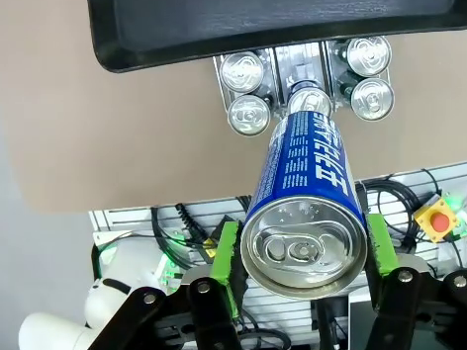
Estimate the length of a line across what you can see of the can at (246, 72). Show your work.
Real size ~ 5.1 cm
Endpoints: (221, 72), (263, 72)
Size in the image = 263 - 221 = 42 px
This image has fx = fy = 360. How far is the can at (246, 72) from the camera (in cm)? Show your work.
Depth = focal length * real size / size in the image = 360 * 5.1 / 42 = 43.7 cm
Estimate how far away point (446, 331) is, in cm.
9.0
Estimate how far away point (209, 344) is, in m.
0.083
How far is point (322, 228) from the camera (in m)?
0.129
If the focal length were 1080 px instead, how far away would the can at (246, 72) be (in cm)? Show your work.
Depth = focal length * real size / size in the image = 1080 * 5.1 / 42 = 131.1 cm
